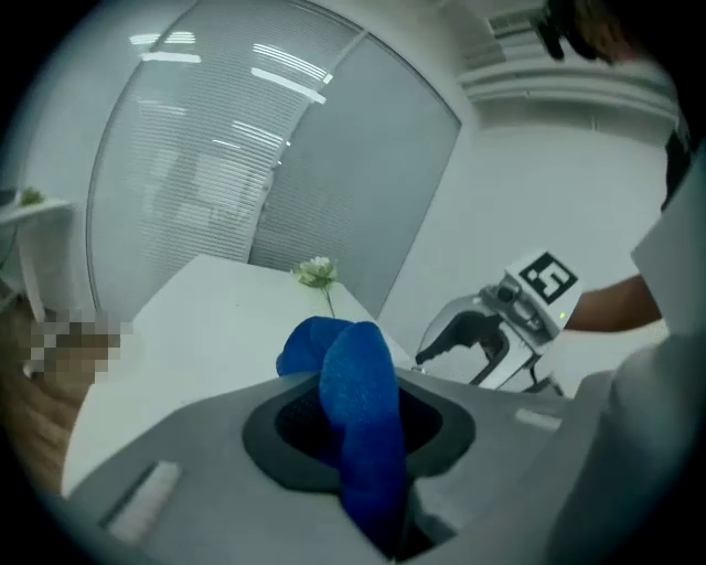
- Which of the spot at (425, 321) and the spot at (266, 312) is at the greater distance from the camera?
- The spot at (425, 321).
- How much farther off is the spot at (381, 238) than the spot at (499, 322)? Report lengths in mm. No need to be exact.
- About 964 millimeters.
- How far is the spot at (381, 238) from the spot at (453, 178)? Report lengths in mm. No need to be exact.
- About 792 millimeters.
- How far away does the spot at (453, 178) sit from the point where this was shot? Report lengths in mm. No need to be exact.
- About 1065 millimeters.
